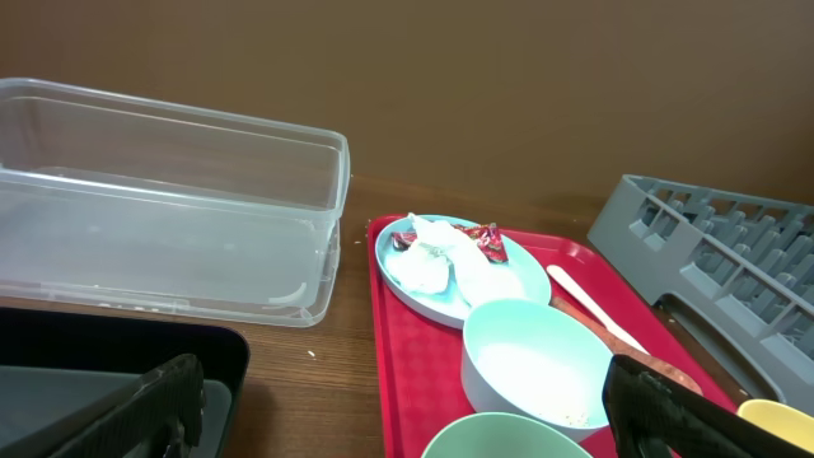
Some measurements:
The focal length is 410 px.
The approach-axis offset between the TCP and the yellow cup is 100 millimetres.
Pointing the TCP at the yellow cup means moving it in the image down.
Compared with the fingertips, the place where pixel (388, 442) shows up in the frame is lower.
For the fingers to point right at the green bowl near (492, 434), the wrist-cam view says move down.
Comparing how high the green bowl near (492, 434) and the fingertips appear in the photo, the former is lower.
